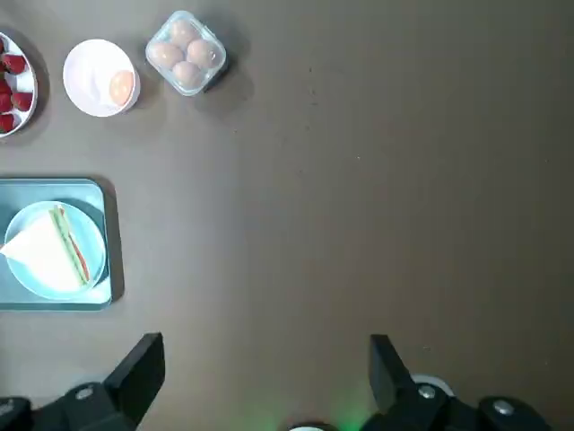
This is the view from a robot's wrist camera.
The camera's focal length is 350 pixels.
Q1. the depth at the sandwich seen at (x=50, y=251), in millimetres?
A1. About 593 millimetres.

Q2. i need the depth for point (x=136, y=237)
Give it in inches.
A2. About 25.3 inches.

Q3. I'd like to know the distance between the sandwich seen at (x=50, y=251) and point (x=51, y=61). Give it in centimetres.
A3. About 32.9 centimetres.

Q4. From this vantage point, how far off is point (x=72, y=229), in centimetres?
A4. About 61.5 centimetres.

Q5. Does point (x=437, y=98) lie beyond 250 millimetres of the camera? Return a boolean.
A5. True

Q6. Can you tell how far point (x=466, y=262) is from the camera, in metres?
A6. About 0.628 metres.

